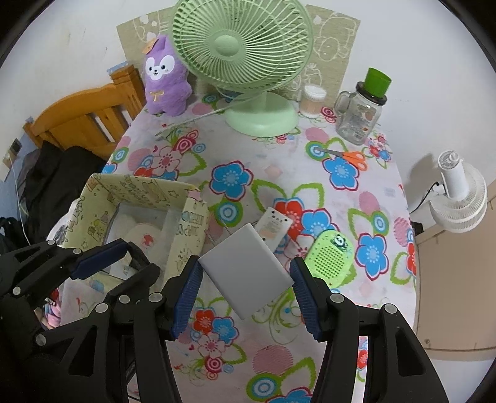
Question: How far is the green perforated panda plate from me, looking through this camera? Answer in inches.
Answer: 10.7

Question: Could you tell me whether the white charger block at (241, 266) would fit into a gap 4in wide? Yes or no?
Answer: Yes

